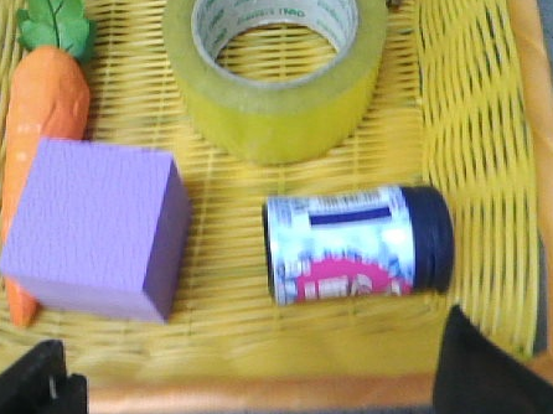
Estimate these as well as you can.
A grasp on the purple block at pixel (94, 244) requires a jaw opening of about 0.07 m.
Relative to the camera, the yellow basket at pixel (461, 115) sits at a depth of 0.30 m.
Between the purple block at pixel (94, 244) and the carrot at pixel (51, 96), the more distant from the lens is the carrot.
